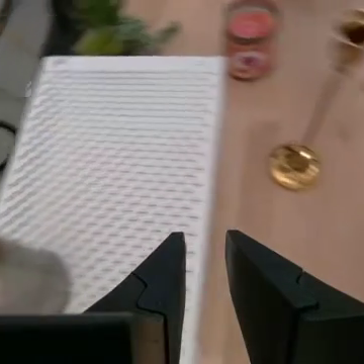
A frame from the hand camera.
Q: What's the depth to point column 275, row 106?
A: About 476 mm
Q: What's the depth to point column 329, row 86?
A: About 476 mm
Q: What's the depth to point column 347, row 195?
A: About 417 mm
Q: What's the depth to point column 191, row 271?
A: About 276 mm
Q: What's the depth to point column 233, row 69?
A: About 485 mm
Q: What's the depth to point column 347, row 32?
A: About 226 mm
